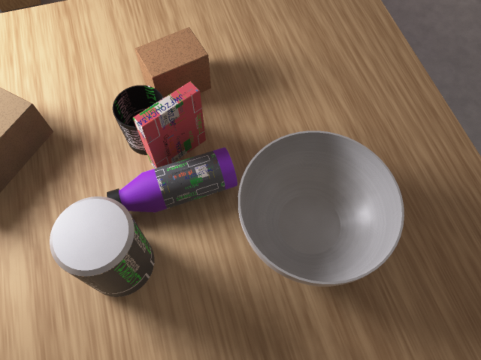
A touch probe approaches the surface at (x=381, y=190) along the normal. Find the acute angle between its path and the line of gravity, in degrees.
70
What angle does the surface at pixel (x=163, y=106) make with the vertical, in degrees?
90
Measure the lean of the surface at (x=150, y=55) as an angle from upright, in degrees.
90
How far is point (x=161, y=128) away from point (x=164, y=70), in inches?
4
